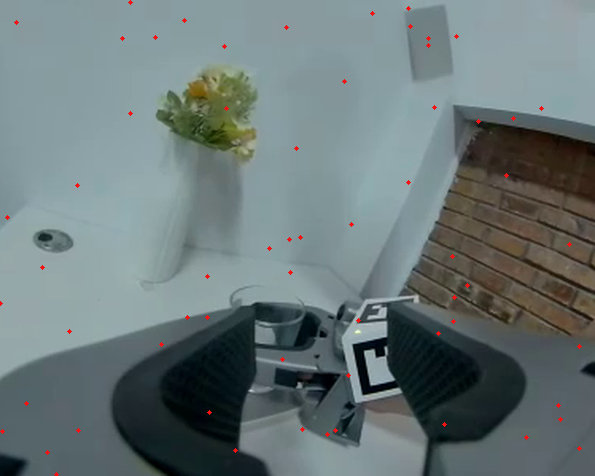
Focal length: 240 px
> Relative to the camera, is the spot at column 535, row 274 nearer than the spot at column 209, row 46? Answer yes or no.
No
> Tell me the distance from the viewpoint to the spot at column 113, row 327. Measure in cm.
Approximately 26.8 cm
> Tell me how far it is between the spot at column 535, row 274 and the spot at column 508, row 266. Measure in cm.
Approximately 8.0 cm
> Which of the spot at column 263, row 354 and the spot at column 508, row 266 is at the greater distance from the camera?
The spot at column 508, row 266
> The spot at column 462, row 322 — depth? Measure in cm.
Approximately 6.7 cm
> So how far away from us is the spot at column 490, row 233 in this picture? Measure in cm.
Approximately 59.3 cm
